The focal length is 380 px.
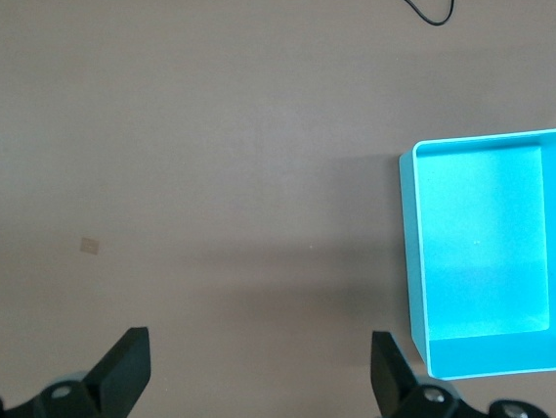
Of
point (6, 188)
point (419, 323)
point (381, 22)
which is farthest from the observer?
point (6, 188)

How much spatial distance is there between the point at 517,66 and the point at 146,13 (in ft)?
1.91

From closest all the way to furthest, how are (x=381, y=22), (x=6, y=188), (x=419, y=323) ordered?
(x=419, y=323) < (x=381, y=22) < (x=6, y=188)

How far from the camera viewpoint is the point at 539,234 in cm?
57.9

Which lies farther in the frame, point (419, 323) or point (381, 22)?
point (381, 22)

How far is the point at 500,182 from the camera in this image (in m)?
0.58

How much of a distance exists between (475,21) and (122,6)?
54.6 cm

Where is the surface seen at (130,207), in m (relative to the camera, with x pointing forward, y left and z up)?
(0.604, 0.233, 0.003)

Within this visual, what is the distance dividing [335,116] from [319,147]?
0.05 metres

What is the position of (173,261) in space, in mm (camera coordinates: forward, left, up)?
(607, 166, -84)

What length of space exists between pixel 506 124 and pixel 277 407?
0.58 metres

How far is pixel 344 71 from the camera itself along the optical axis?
0.58 metres

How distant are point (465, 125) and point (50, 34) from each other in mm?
664

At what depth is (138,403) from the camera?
625 mm

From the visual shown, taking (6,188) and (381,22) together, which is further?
(6,188)

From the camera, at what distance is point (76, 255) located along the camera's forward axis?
0.61 m

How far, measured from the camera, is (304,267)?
0.60m

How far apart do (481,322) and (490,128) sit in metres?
0.31

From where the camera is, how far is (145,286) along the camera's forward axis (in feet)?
2.01

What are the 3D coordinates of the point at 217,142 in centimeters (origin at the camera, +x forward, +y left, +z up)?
(59.2, 9.4, 10.4)

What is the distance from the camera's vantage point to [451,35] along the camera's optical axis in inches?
22.28

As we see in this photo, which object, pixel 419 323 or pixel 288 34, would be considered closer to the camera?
pixel 419 323

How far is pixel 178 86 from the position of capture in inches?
23.17
